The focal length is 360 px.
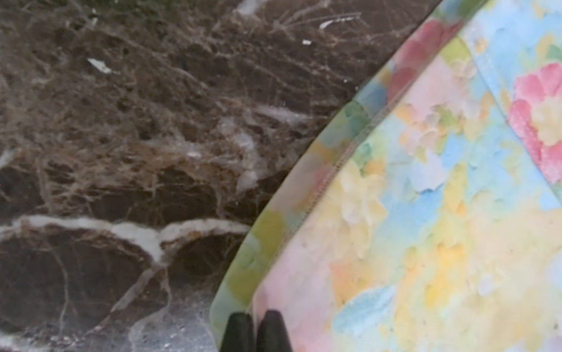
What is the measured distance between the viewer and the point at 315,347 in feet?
0.452

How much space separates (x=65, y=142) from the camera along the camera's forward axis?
10.9 centimetres

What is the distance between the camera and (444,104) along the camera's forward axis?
0.465 feet

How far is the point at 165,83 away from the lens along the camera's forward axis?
0.382 ft

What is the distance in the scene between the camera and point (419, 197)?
0.465ft

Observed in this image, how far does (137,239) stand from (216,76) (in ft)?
0.192

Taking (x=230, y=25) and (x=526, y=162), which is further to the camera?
(x=526, y=162)

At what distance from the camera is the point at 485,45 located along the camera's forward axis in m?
0.144

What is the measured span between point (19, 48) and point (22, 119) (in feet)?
0.069

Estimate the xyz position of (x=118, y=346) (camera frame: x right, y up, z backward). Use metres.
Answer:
(-0.054, -0.052, -0.122)

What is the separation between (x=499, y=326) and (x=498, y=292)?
0.013m

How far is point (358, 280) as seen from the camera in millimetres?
139

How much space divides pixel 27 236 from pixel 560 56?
0.689ft

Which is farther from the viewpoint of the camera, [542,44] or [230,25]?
[542,44]

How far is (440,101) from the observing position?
141 millimetres

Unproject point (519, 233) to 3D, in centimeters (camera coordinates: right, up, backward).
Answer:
(9.3, -2.0, -15.3)

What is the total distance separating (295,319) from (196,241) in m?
0.044

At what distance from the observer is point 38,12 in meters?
0.103

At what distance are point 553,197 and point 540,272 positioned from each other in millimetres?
28

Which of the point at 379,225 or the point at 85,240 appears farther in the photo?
the point at 379,225

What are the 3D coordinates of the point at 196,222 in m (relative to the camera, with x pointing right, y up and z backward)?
(-0.030, -0.014, -0.125)
